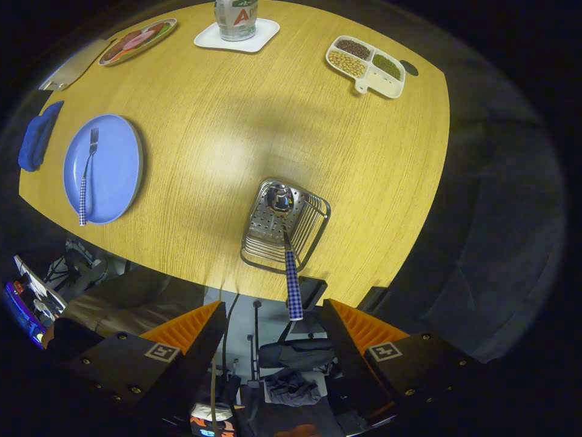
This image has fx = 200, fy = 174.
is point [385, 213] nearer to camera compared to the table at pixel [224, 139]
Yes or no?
no
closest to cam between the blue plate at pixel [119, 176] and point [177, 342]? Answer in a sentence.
It's point [177, 342].
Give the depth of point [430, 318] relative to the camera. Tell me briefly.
Close to 0.53 m.
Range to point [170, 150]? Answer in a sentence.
Its depth is about 0.24 m.
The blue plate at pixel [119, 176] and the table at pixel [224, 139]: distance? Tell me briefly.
Looks like 0.19 m.
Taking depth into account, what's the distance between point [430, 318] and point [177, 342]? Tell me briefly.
Close to 0.85 m.
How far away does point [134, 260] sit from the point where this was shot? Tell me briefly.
Depth: 0.28 m.
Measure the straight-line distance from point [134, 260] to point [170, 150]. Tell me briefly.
About 0.24 m.
